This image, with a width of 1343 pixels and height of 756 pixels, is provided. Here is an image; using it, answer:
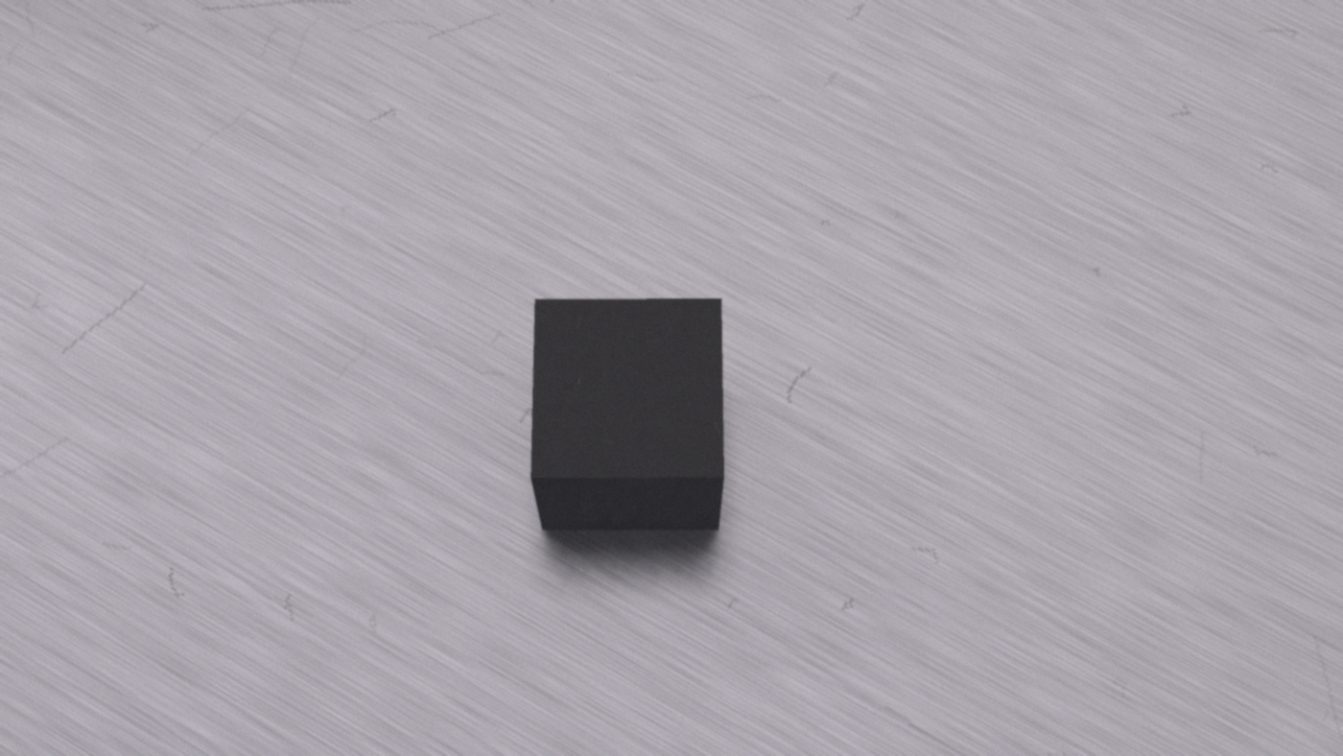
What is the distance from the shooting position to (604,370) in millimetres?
350

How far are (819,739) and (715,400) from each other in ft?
0.227

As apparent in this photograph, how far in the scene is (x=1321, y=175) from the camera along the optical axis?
1.323 feet

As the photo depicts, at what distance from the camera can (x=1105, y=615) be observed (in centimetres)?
37.0

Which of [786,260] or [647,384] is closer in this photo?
[647,384]

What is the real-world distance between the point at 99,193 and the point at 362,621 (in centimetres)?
11.0

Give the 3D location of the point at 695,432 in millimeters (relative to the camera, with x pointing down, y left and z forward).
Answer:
(10, -4, 346)

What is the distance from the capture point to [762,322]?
39.1 centimetres

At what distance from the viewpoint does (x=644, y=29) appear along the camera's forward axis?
415 millimetres

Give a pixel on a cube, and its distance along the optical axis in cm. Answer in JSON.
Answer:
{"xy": [627, 413], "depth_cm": 34.7}

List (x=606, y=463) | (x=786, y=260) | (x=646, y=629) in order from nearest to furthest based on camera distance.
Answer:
(x=606, y=463), (x=646, y=629), (x=786, y=260)

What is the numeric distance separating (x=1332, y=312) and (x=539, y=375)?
0.167m

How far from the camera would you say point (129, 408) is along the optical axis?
0.384m

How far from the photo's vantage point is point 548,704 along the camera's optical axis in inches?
14.31

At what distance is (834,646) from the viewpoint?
0.368 meters

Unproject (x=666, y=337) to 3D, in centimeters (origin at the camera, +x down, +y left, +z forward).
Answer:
(-0.8, 0.1, 35.2)

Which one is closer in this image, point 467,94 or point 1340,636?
point 1340,636

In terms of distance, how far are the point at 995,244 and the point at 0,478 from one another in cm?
20.8
